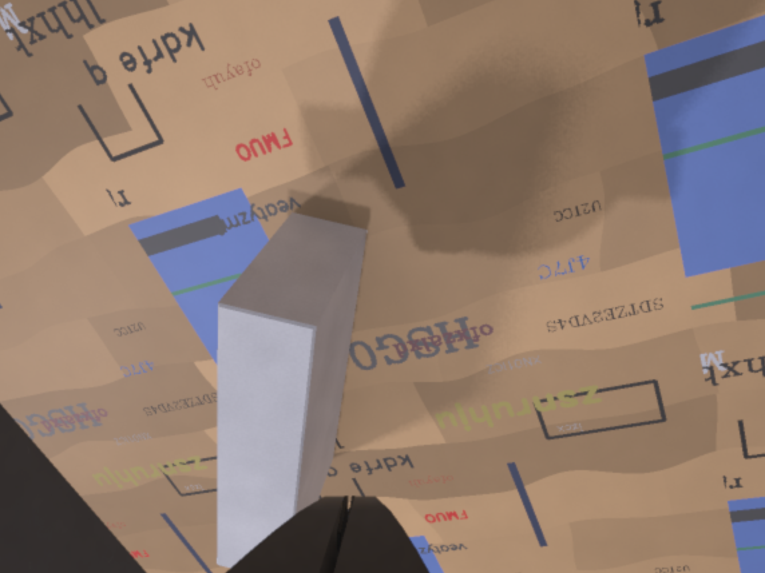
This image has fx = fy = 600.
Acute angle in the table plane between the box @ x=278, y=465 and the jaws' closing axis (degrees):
79
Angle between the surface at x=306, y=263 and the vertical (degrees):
0
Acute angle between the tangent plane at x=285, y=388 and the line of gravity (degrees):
90
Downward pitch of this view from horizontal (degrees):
57
